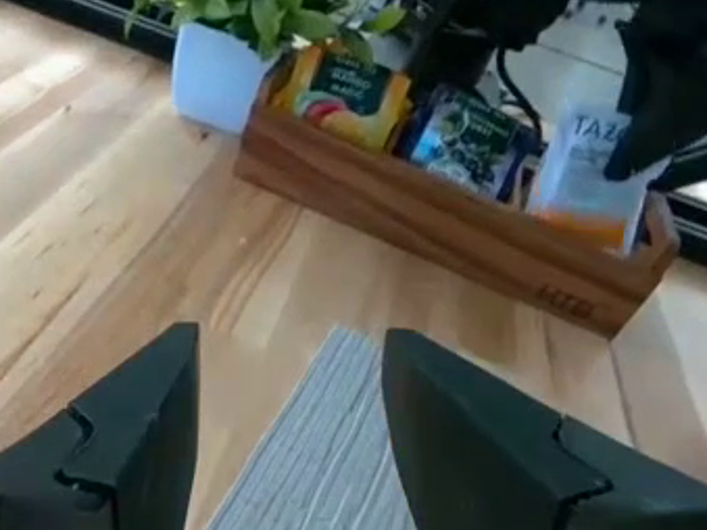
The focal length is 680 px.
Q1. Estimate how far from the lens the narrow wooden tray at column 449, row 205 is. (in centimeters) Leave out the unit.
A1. 40

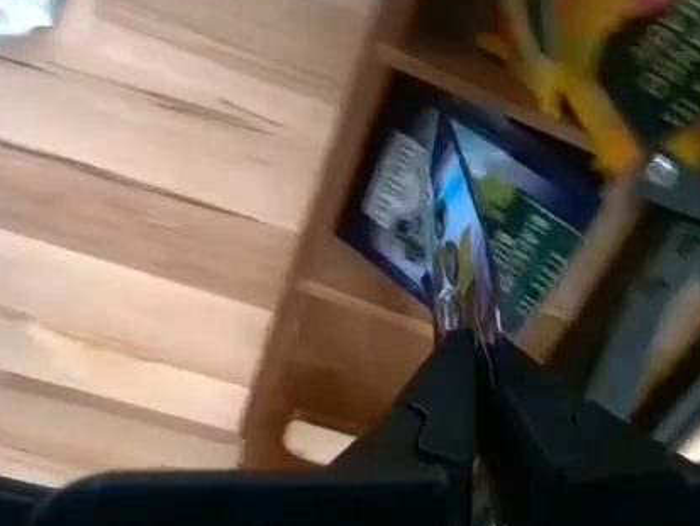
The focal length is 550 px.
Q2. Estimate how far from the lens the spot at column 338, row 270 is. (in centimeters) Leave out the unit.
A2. 18

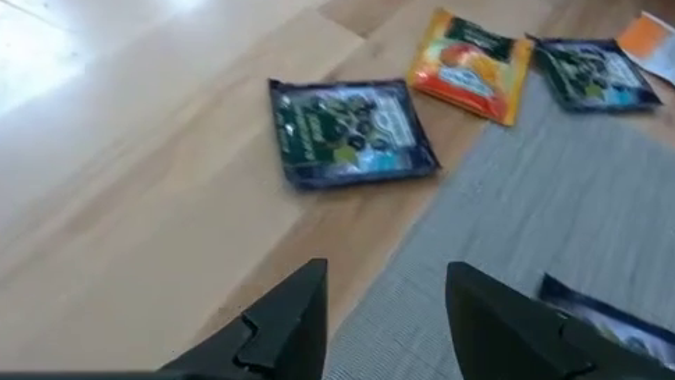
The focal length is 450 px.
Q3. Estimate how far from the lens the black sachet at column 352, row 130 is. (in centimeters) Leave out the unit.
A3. 22

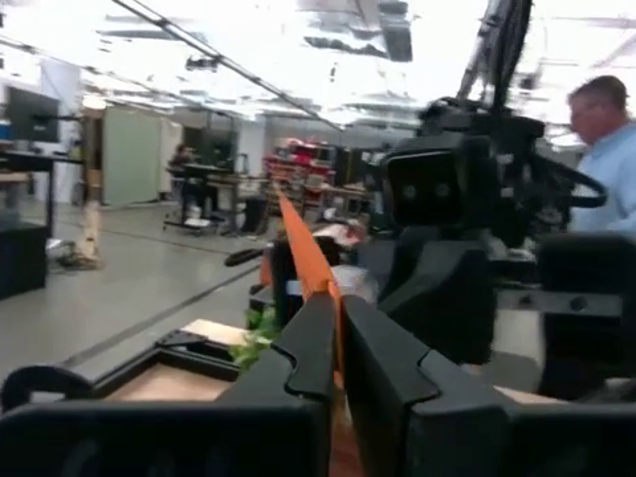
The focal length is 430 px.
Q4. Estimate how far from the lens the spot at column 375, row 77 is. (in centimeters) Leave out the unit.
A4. 534

